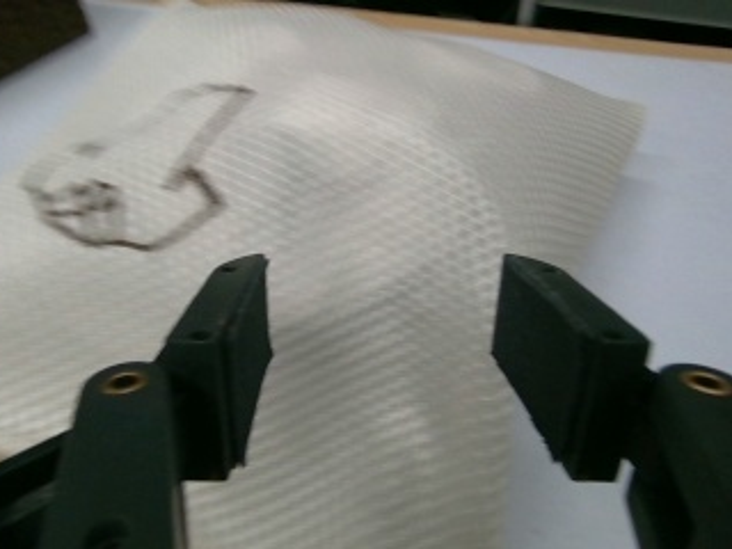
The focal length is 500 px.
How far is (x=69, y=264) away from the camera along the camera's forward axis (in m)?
0.215

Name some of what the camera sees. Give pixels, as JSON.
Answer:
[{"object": "mesh", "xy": [371, 207]}]

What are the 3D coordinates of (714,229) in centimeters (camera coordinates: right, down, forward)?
(15.4, -2.0, 22.6)

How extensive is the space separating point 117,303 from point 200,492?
0.092 meters

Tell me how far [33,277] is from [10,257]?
0.021 meters

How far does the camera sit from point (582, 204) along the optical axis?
23.4cm

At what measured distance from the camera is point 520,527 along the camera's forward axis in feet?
0.484

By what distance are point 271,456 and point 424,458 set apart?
0.049 m

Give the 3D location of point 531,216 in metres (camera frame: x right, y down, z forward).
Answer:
(0.074, -0.026, 0.227)

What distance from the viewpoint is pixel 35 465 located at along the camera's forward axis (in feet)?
0.209

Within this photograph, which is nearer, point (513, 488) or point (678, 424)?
point (678, 424)

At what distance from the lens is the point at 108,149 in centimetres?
27.2

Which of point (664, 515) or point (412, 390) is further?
point (412, 390)

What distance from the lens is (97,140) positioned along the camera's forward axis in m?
0.284

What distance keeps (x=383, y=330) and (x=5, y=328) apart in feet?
0.496

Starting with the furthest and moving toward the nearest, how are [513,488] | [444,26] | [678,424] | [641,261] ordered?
[444,26], [641,261], [513,488], [678,424]

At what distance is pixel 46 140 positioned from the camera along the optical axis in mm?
295

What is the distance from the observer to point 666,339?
18.9 cm
